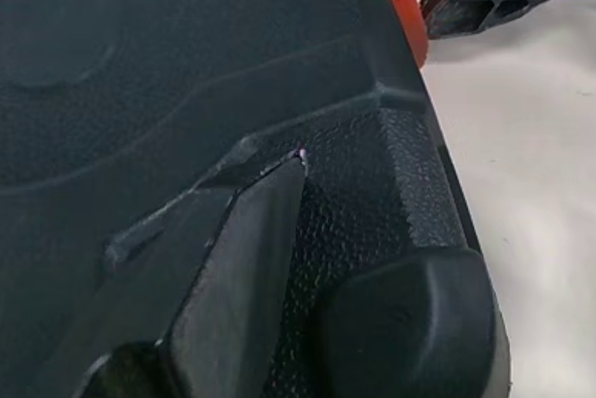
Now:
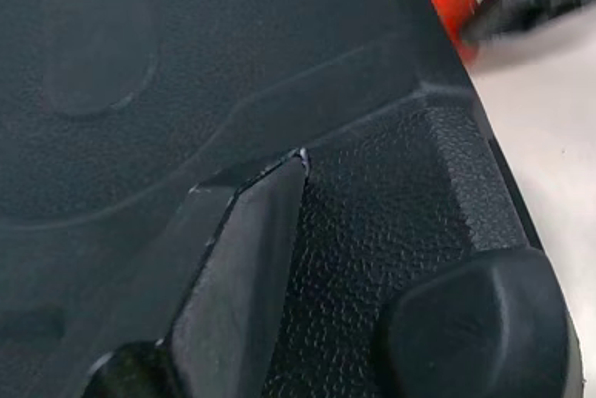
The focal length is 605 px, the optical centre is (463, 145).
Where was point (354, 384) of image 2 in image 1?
[282, 372]
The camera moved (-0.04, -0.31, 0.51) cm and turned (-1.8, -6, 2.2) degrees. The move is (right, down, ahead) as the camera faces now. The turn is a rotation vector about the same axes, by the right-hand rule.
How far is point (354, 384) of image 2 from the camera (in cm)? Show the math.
In image 1: (282, 372)
Lens distortion: small
Without the rotation = (282, 372) rotated by (1.8, 6, -2.2) degrees = (359, 351)
Disparity in y = 351 - 384 = -33 px
Pixels from centre = 351 - 145 = 206 px
Depth = (focal length * move down - pixels from centre * move ahead) / disparity = (605 * (-0.31) - 206 * 0.51) / (-33) = (-187.55 - 105.06) / (-33) = -292.61 / (-33) = 8.9 cm
